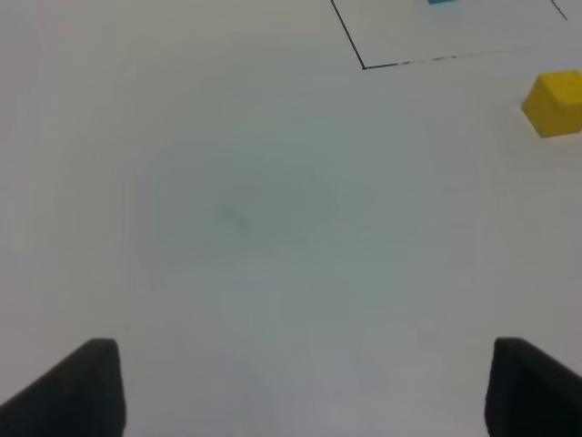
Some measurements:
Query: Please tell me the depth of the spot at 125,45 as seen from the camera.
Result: about 52.1 cm
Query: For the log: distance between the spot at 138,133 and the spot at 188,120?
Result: about 4.2 cm
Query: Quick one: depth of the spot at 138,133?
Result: about 45.5 cm
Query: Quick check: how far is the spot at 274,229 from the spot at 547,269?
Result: about 18.8 cm
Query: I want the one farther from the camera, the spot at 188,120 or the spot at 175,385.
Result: the spot at 188,120
